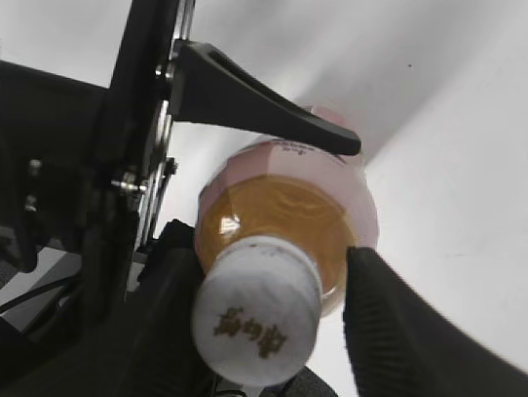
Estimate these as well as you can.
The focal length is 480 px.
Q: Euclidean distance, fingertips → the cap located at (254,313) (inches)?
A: Looks like 1.0 in.
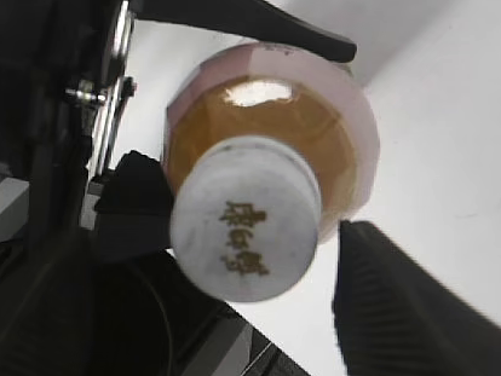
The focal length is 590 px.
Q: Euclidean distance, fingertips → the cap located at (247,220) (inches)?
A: Looks like 0.8 in.
